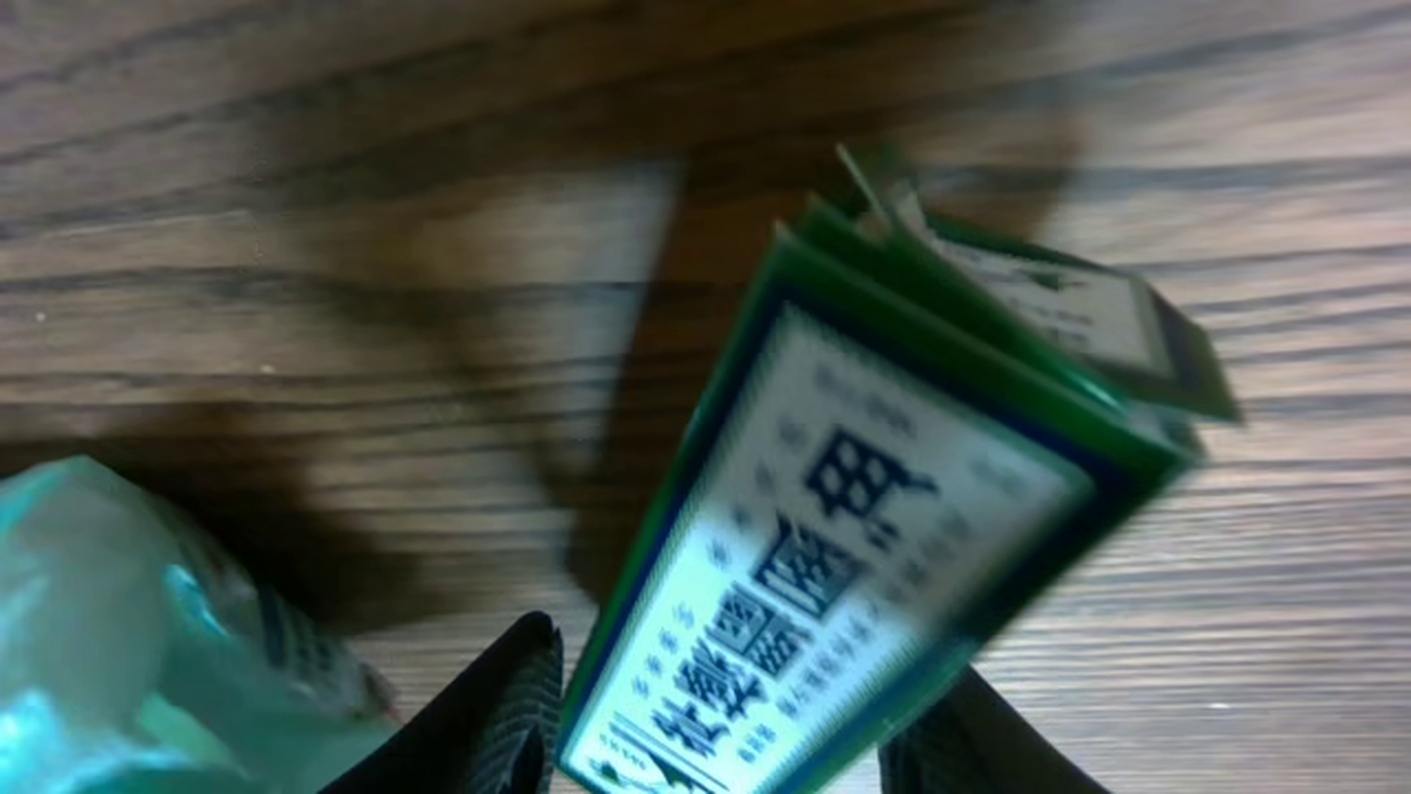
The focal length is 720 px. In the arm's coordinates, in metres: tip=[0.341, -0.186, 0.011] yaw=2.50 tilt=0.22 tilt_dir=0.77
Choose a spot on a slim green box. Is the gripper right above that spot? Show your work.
Slim green box: at (938, 431)
Spot straight below the gripper: (700, 652)
Error right in the image ≈ 0.018 m
Error up in the image ≈ 0.051 m
Image right, in the arm's axes = (cos(yaw), sin(yaw)) = (cos(2.50), sin(2.50)) = (-0.801, 0.598)
Image up, in the arm's axes = (-sin(yaw), cos(yaw)) = (-0.598, -0.801)
Move = error right × image right + error up × image up = 0.018 × (-0.801, 0.598) + 0.051 × (-0.598, -0.801) = (-0.045, -0.030) m
Target = tip + move = (0.341, -0.186) + (-0.045, -0.030) = (0.296, -0.216) m
Length of the move = √((-0.045)² + (-0.030)²) = 0.054 m
Lined up (within 0.02 m)? 0.054 ≥ 0.02, so no
